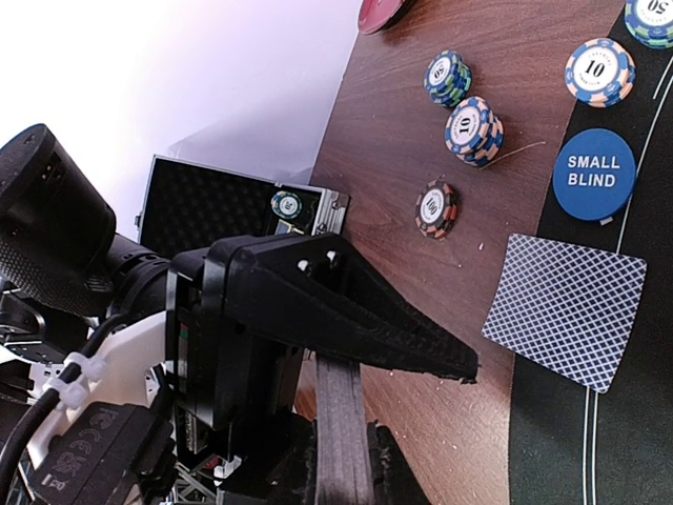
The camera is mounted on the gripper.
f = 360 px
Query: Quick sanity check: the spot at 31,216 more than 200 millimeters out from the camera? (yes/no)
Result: No.
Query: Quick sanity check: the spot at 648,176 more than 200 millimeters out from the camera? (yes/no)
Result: No.
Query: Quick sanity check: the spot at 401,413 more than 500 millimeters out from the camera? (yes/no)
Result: No.
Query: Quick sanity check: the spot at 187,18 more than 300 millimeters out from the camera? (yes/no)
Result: Yes.
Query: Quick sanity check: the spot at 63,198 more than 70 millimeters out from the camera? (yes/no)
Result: Yes.
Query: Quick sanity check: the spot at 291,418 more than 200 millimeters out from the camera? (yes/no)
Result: No.
